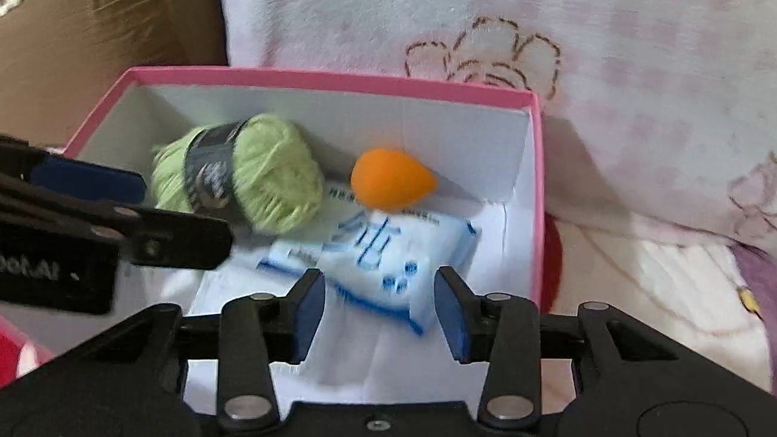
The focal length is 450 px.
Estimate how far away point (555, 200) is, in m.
0.291
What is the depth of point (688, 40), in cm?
18.6
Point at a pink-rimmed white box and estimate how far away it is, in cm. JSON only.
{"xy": [335, 80], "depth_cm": 25.2}
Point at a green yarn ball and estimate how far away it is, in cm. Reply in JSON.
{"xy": [257, 177], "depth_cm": 24.7}
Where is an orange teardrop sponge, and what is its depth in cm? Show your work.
Position in the image: (391, 178)
Edges: (355, 161), (420, 200)
Size in pixels = sqrt((420 - 355)**2 + (200 - 161)**2) = 76 px
Physical size ~ 4.9 cm
Depth = focal length * physical size / size in pixels = 450 * 4.9 / 76 = 29.0 cm
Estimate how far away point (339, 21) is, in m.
0.248
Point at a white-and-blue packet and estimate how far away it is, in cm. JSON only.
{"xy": [382, 249], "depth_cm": 27.4}
